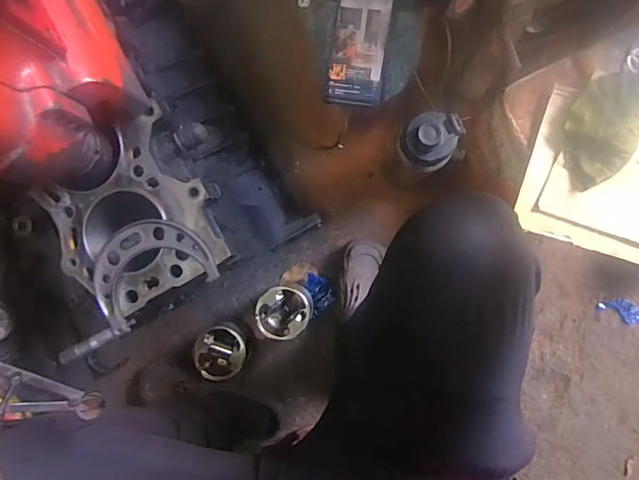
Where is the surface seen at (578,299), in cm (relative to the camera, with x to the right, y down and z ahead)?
(46.1, 10.5, 75.7)

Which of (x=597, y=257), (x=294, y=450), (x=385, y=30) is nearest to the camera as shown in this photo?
(x=294, y=450)

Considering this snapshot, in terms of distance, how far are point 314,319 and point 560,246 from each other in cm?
46.0

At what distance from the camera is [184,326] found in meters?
0.793

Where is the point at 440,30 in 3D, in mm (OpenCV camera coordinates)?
(182, -314, 639)

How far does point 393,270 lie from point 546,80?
398 millimetres

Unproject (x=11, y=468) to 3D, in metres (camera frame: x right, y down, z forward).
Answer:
(-0.290, 0.215, 0.400)

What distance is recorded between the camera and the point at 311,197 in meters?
0.789

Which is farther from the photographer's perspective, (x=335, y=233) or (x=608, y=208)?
(x=335, y=233)

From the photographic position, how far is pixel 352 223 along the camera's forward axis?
2.574 feet

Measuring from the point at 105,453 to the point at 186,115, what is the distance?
45.7 cm

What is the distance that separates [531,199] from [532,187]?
0.017 metres

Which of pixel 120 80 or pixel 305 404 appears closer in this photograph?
pixel 120 80

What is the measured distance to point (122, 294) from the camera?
19.01 inches

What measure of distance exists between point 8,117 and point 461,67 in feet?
2.003

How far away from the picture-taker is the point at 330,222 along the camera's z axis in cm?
78.9

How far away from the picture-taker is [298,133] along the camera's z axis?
2.596 feet

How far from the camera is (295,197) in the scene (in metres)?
0.787

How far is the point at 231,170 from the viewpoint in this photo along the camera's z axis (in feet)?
2.176

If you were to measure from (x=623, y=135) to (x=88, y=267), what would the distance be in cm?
68.5

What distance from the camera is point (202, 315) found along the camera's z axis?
0.795 meters

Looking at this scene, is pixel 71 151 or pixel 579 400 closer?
pixel 71 151

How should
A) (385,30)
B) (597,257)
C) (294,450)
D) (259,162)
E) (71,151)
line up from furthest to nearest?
(597,257) → (259,162) → (385,30) → (294,450) → (71,151)
